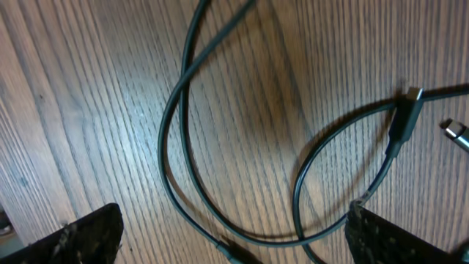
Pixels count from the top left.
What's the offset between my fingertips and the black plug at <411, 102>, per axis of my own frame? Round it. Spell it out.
Ten centimetres to the right; three centimetres up; six centimetres forward.
